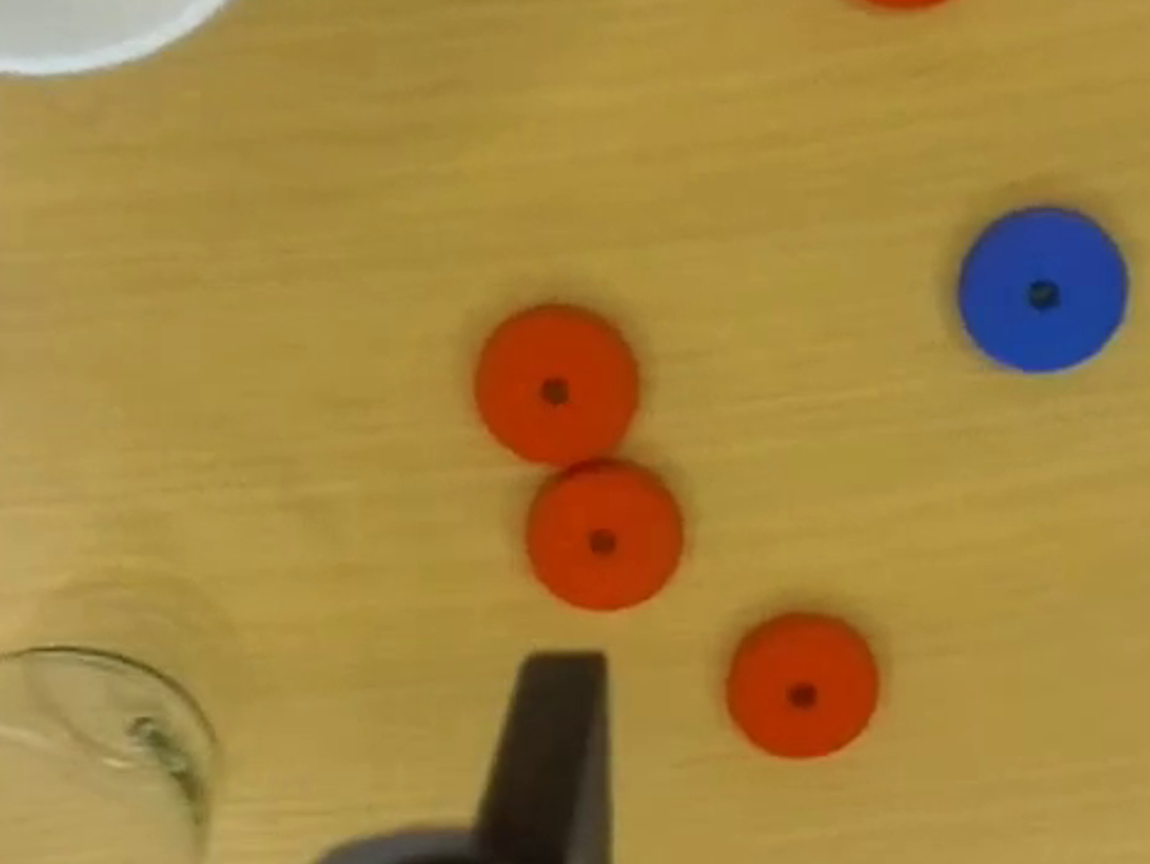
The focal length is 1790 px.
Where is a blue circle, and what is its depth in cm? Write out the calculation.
Pixel: (1048, 275)
Opposite edges: (957, 291), (1126, 291)
Apparent span = 1126 − 957 = 169 px
Actual span ≈ 3.8 cm
Distance = focal length × actual span / apparent span = 1790 × 3.8 / 169 = 40.2 cm
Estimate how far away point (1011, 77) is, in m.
0.397
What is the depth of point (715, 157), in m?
0.403
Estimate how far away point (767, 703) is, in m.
0.443
